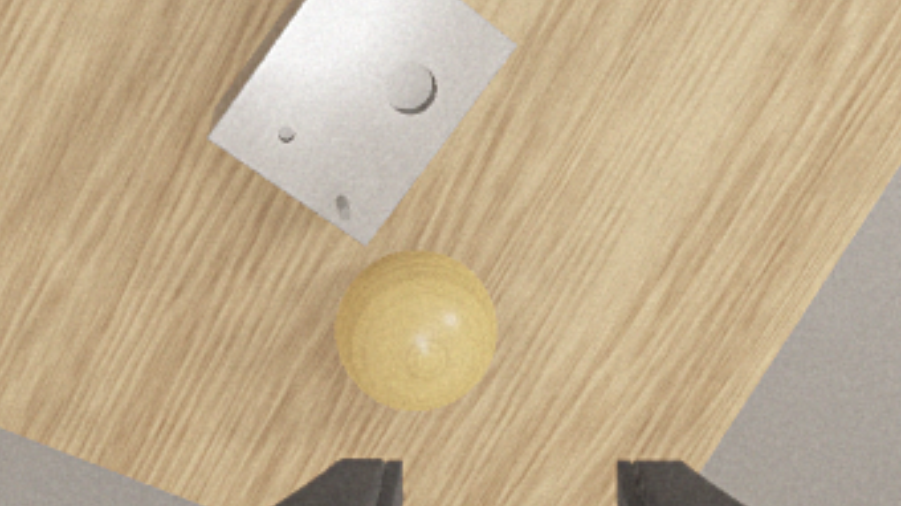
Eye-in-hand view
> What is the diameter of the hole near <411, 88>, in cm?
2
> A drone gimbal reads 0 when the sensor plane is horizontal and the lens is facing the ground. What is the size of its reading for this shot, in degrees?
19
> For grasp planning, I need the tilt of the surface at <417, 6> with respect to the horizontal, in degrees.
0
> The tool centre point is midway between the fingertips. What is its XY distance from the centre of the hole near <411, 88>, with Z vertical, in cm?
2
